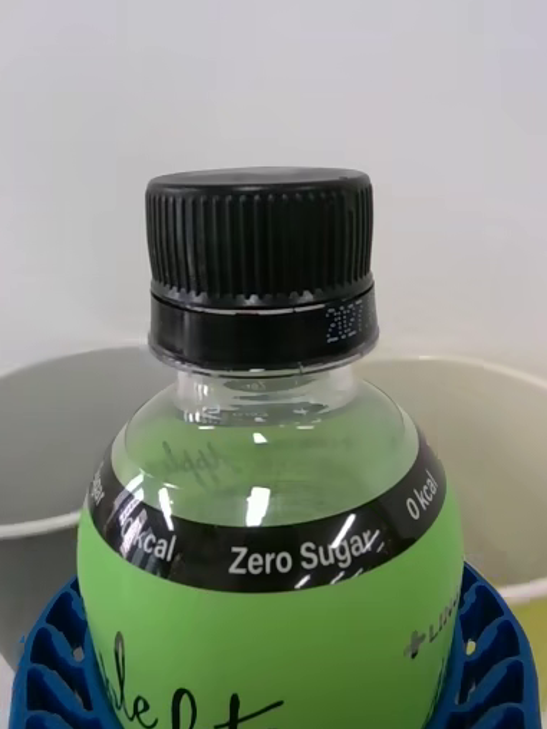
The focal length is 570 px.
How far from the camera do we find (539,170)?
326 millimetres

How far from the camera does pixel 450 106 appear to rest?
323 mm

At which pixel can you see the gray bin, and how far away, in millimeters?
(19, 484), 401 millimeters

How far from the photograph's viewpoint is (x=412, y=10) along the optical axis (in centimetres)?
30.8

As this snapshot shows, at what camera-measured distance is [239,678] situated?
0.253ft

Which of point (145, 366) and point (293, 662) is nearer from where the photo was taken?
point (293, 662)

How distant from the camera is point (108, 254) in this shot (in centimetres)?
40.2

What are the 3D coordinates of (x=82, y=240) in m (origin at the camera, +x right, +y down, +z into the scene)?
(-0.135, -0.088, 0.400)

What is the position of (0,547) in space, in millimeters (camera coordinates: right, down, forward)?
(-124, 83, 254)

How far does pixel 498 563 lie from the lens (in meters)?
0.377

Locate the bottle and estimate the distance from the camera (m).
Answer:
[272,541], 0.077 m

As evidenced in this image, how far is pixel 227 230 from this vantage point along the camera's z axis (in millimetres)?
75

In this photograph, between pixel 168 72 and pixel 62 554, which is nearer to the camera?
pixel 62 554

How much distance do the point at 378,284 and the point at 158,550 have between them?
0.315 metres

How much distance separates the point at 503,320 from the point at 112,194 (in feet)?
0.892

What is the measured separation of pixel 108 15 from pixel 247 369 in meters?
0.345

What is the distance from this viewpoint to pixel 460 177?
336 millimetres

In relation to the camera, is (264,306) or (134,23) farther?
(134,23)
